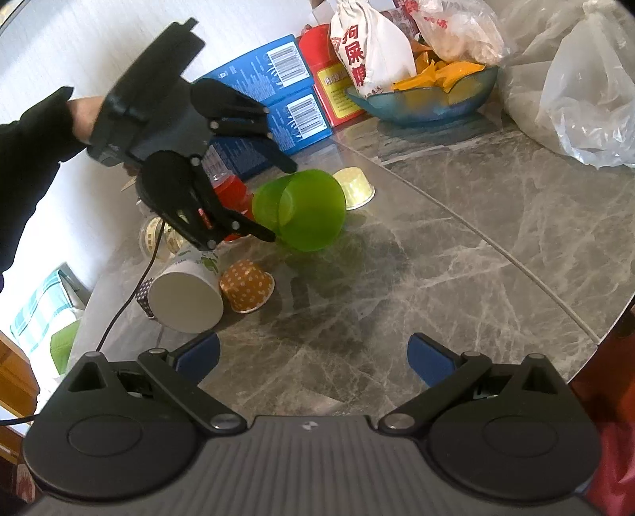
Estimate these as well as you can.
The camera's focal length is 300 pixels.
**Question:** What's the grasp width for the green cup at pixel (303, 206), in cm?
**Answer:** approx. 8.0 cm

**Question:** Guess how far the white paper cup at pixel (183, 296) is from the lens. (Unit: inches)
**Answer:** approx. 9.5 in

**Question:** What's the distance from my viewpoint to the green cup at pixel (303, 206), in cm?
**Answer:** approx. 25.6 cm

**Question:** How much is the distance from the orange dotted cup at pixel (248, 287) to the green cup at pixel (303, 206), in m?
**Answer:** approx. 0.085 m

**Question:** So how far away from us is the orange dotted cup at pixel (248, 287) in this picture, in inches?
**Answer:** approx. 9.8 in

